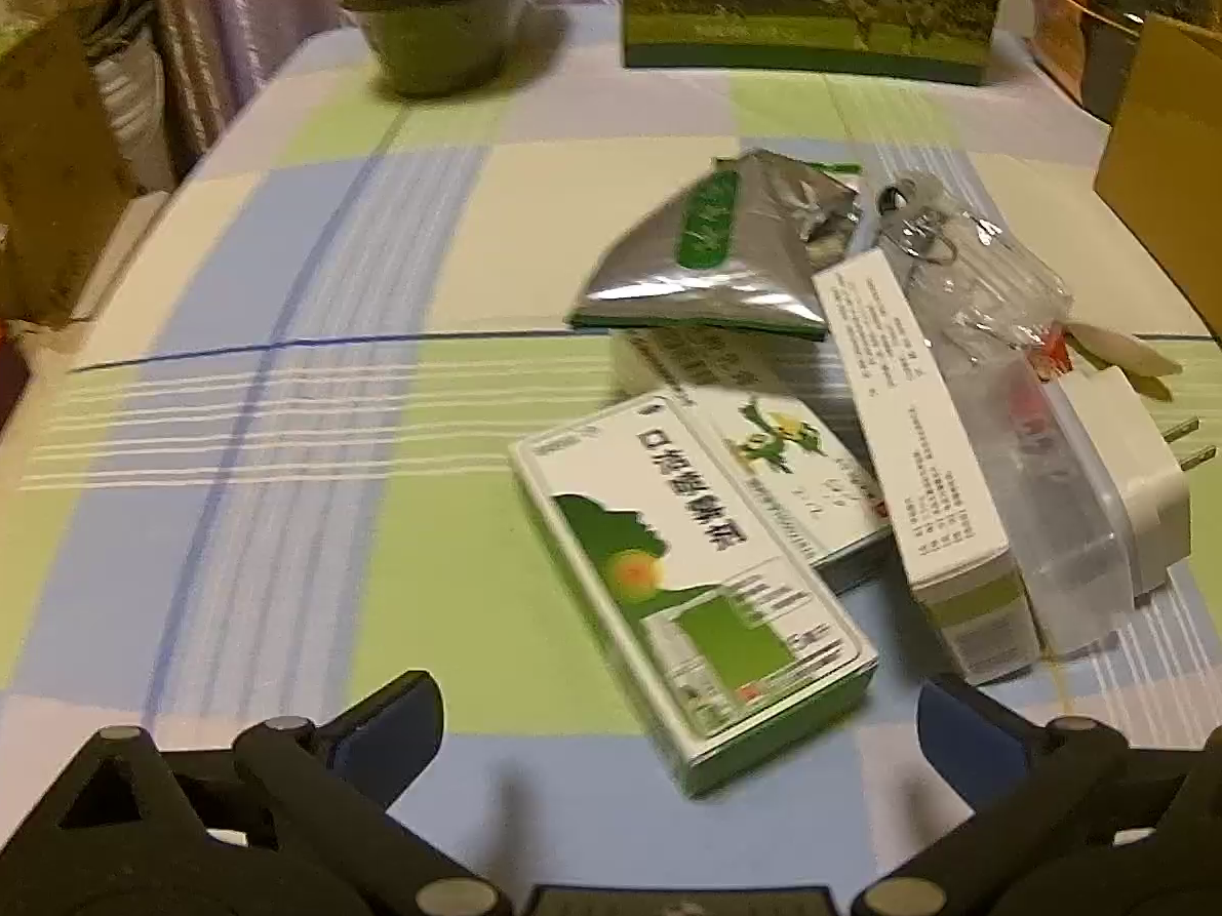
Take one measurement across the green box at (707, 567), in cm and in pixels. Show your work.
Real size ≈ 5.5 cm
Endpoints: (598, 625), (775, 532)
Size in pixels = √((775 − 598)² + (625 − 532)²) = 200 px
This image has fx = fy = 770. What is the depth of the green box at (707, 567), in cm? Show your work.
Depth = focal length × real size / size in pixels = 770 × 5.5 / 200 = 21.2 cm
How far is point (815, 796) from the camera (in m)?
0.193
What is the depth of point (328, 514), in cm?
24.6
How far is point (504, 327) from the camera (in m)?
0.305
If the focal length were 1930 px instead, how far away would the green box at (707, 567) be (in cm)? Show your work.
Depth = focal length × real size / size in pixels = 1930 × 5.5 / 200 = 53.1 cm
